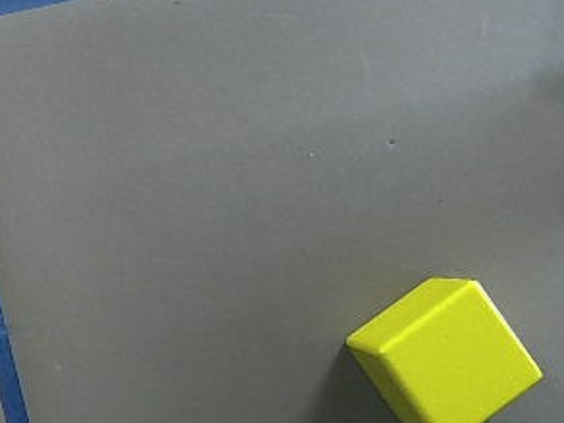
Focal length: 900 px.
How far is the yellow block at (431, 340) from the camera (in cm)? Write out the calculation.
Real size ≈ 6.2 cm
Edge pixels: (401, 298), (487, 418)
Size in the image = √((487 - 401)² + (418 - 298)²) = 148 px
Distance = focal length · real size / size in the image = 900 · 6.2 / 148 = 37.7 cm
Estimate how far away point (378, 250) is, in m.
0.398
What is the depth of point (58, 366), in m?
0.389
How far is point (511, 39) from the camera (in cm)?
40.1
